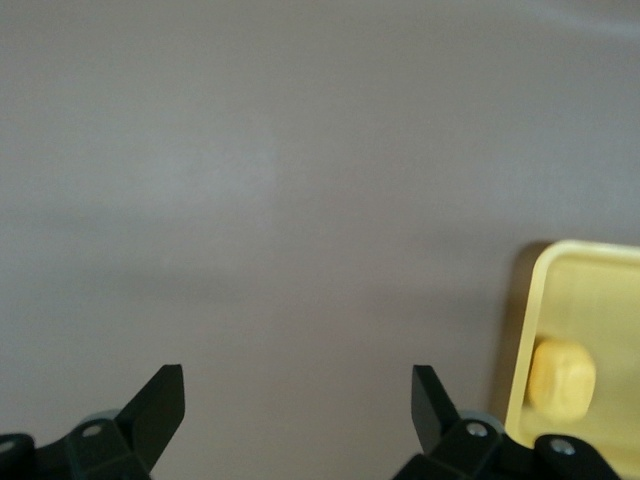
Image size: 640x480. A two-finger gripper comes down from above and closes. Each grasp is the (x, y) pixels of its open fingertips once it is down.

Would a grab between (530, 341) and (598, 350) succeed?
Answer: No

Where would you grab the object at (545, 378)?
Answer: [[521, 375], [597, 383]]

